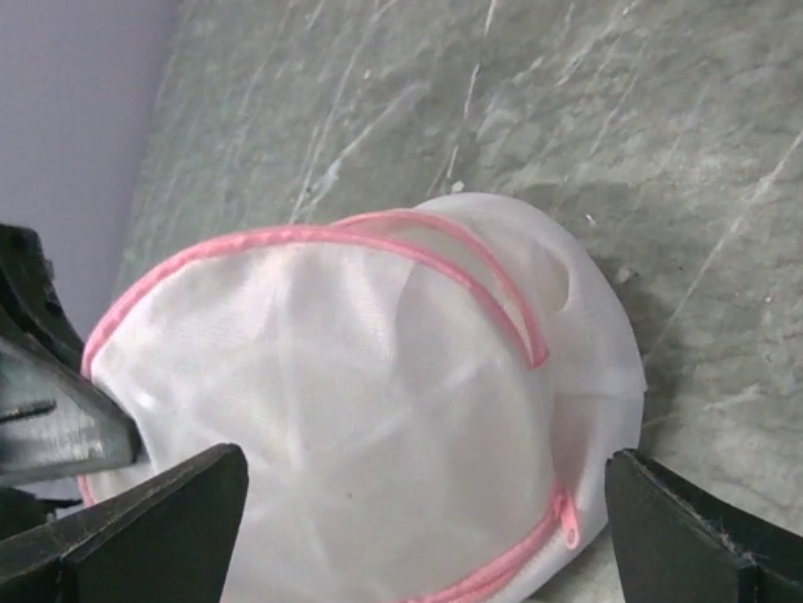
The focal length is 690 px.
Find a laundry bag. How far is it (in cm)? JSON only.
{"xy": [397, 347], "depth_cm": 19.3}
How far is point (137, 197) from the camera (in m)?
0.701
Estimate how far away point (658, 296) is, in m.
0.243
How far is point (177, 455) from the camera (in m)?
0.215
